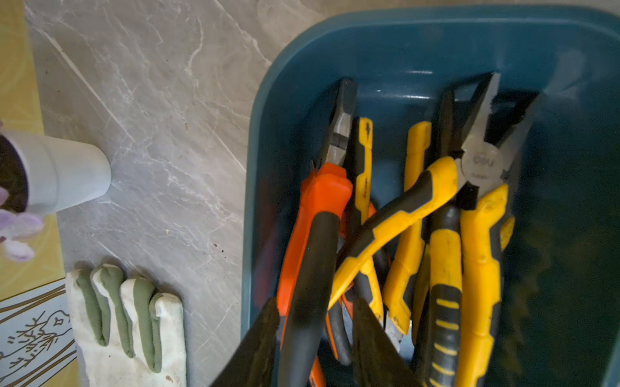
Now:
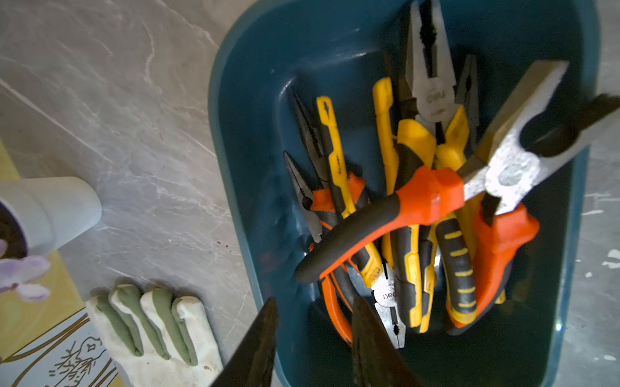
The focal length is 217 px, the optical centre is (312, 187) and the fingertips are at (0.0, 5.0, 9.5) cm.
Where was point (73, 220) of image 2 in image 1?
[80, 186]
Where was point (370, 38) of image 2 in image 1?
[429, 85]
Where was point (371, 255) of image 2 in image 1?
[374, 297]
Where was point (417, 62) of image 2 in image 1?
[479, 121]
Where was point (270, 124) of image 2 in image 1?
[304, 137]
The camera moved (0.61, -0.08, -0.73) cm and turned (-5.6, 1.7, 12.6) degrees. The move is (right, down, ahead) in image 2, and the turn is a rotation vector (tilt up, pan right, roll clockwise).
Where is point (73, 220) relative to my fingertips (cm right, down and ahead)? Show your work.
Same point in image 1: (80, 186)
Lens distortion: small
Corrected for the turn = (80, 186) rotated by (5.6, -1.7, -12.6) degrees = (71, 217)
Parallax in y = 217 - 220 = -3 px, too small to triangulate
Depth ≈ 18.8 cm
Right of the camera ≈ -20.7 cm
Down from the camera ≈ 2.7 cm
From the fingertips = (right, down, depth) - fingertips = (-20.7, 2.7, 18.8) - (0.0, 5.0, 9.5) = (-20.7, -2.3, 9.3) cm
Between the fingers? no
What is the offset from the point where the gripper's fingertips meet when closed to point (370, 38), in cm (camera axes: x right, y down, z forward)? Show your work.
Same point in image 1: (429, 85)
Lens distortion: small, but non-square pixels can throw off triangulation
Depth ≈ 13.5 cm
Right of the camera ≈ 3.6 cm
Down from the camera ≈ -8.7 cm
From the fingertips = (right, down, depth) - fingertips = (3.6, -8.7, 13.5) - (0.0, 5.0, 9.5) = (3.6, -13.7, 4.0) cm
Between the fingers? no
